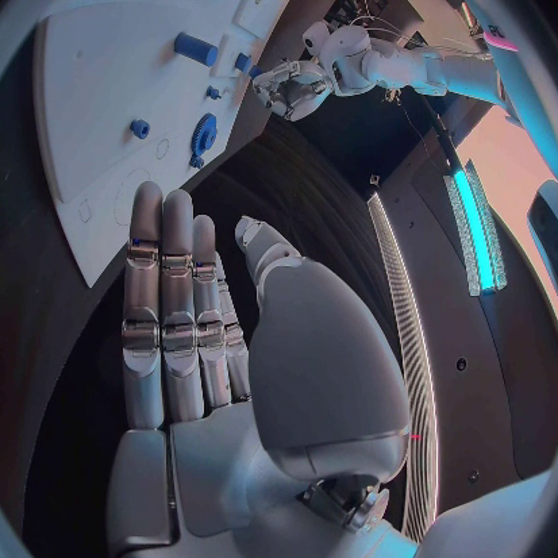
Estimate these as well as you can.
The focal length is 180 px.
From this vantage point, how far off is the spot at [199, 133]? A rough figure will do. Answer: roughly 9 inches
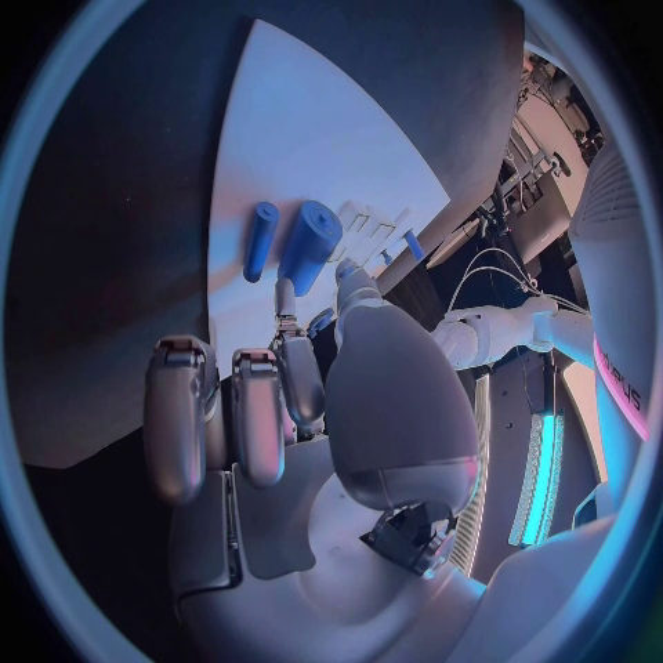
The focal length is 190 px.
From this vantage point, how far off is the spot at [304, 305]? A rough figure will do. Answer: roughly 12 inches
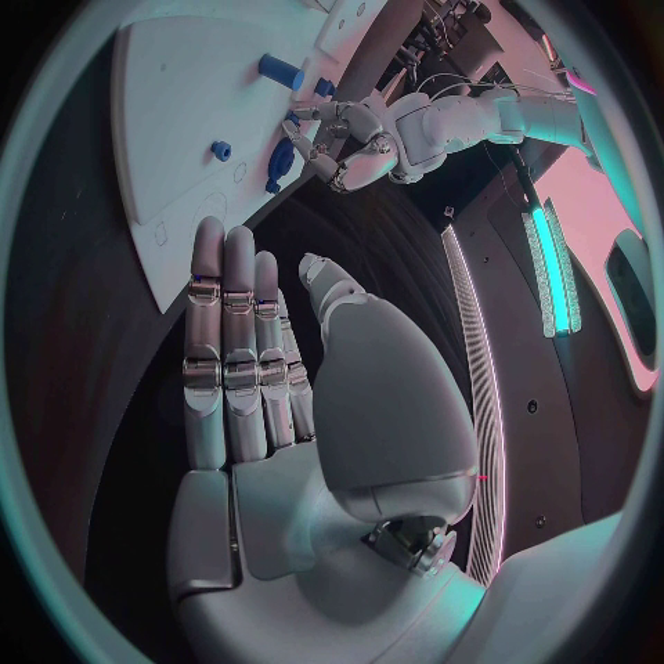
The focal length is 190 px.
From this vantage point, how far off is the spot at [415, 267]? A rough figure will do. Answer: roughly 55 inches
